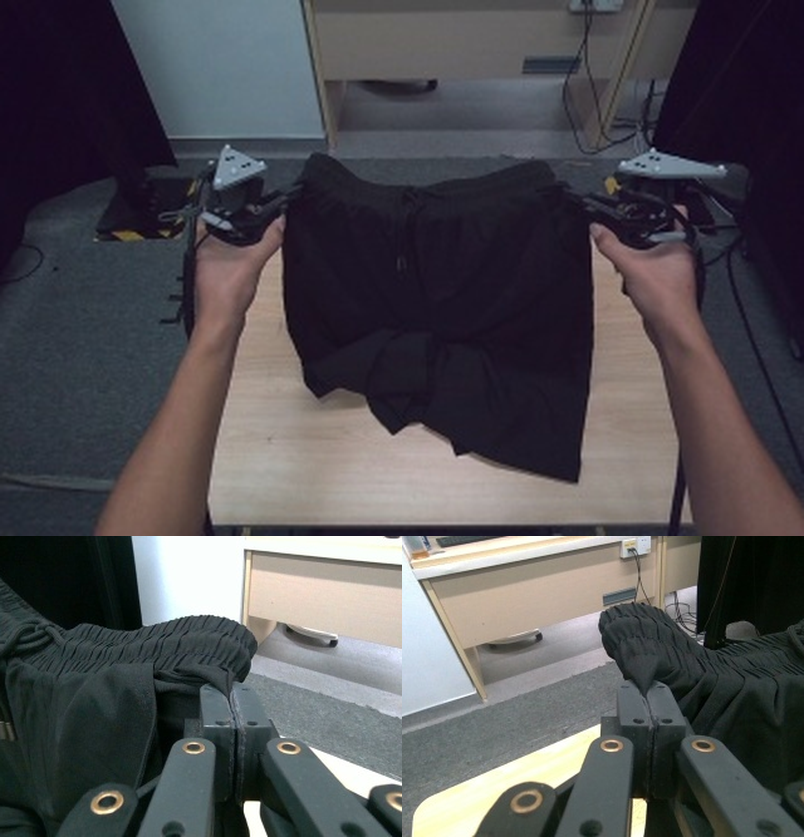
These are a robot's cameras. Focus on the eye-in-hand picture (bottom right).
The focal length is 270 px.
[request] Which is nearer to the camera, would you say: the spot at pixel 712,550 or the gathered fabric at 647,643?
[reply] the gathered fabric at 647,643
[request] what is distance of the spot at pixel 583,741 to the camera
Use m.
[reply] 0.48 m
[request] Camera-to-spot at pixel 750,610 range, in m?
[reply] 1.54 m
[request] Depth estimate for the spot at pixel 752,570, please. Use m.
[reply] 1.39 m
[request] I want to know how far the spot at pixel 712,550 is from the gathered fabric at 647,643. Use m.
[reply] 1.40 m
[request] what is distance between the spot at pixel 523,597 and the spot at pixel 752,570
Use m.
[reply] 1.18 m
